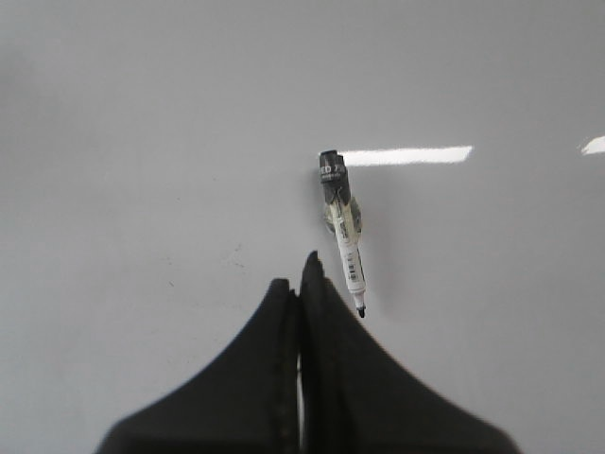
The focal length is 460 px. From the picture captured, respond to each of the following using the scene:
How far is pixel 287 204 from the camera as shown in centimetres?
38.5

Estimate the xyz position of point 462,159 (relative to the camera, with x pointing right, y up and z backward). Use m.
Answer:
(0.131, 0.038, -0.382)

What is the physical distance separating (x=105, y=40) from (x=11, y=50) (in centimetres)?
7.6

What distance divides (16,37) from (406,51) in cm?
31.3

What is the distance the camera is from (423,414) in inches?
2.54

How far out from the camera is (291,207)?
15.17 inches

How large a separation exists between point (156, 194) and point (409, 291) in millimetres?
227

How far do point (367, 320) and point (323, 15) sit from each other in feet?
0.83

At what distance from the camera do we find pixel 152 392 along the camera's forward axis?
0.40 metres

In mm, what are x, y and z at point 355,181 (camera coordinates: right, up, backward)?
(44, 21, -384)

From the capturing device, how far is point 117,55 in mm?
375

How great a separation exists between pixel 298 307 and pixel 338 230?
0.24m

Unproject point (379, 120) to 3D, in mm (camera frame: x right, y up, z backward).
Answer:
(62, 70, -379)

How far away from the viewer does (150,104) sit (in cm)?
37.8

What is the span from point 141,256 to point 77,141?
0.351 ft

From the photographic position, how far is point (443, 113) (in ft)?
1.24

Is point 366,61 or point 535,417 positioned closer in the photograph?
point 366,61

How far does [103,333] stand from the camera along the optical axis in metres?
0.40

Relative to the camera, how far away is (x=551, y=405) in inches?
15.74
